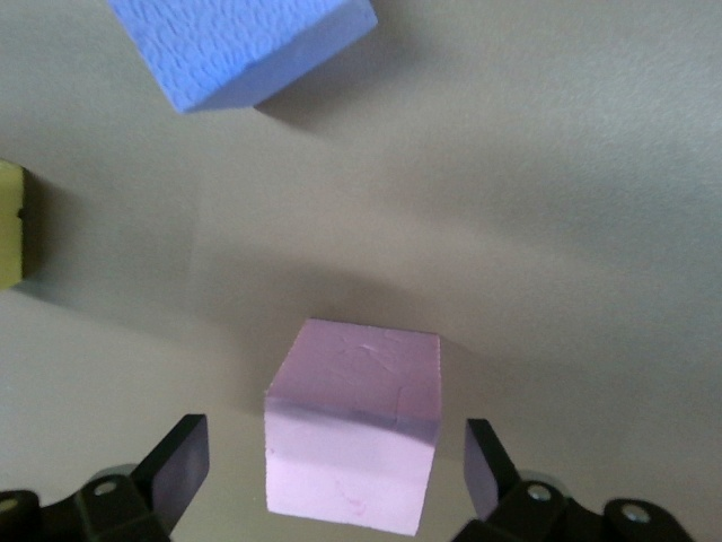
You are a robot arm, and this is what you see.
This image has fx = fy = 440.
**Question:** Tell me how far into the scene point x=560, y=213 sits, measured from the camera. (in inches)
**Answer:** Somewhere near 6.9 inches.

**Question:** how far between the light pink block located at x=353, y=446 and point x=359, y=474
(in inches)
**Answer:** ~0.5 inches

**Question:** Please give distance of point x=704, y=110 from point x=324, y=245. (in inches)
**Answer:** It comes to 6.0 inches.

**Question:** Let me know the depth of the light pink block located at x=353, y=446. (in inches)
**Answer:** About 6.3 inches.

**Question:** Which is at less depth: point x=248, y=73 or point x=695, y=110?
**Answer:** Pretty sure it's point x=248, y=73.

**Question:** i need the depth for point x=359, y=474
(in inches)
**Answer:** 6.5 inches, roughly.

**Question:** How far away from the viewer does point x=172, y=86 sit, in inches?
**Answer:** The camera is 4.6 inches from point x=172, y=86.

